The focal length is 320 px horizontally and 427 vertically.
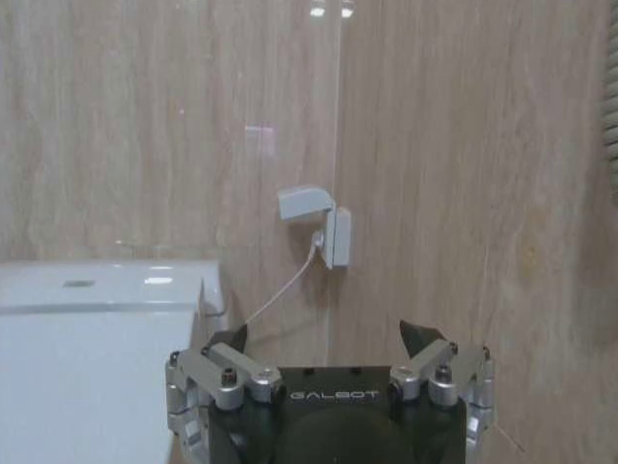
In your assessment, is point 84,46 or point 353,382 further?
point 84,46

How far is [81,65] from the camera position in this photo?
52.3 cm

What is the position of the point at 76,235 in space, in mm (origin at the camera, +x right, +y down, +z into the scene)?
(-419, 5, 571)

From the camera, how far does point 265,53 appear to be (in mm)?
572

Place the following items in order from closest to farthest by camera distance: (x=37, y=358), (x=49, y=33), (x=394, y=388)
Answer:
(x=394, y=388), (x=37, y=358), (x=49, y=33)

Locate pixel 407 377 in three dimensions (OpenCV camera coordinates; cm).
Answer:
(3.8, 4.2, 11.9)

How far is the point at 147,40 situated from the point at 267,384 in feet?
1.871

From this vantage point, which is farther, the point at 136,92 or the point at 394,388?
the point at 136,92

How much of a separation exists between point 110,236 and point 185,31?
1.004 ft

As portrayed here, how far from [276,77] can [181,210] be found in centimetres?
25.8

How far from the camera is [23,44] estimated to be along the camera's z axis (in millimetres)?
508

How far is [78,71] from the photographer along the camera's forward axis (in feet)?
1.713

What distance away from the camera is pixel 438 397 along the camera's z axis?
0.117m

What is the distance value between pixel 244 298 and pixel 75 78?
1.319ft

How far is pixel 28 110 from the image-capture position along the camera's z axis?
0.512 meters

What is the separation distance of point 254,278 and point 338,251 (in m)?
0.180

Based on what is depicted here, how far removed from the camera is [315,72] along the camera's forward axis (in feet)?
1.931

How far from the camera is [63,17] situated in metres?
0.516

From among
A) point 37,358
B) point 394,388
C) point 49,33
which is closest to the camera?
point 394,388

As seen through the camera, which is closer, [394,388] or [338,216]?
[394,388]

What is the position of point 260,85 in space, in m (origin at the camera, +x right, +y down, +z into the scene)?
(-0.087, -0.197, 0.573)

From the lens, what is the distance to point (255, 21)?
0.568m

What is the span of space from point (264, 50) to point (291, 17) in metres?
0.069
